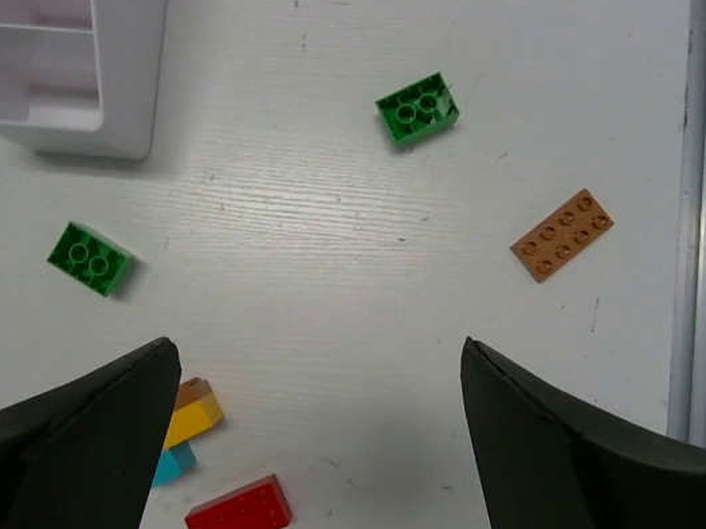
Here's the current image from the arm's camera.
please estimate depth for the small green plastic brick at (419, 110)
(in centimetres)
34.5 centimetres.
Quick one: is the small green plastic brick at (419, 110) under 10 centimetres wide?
Yes.
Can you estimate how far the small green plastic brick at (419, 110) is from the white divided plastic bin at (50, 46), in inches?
8.9 inches.
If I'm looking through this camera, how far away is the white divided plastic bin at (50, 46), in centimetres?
30.3 centimetres.
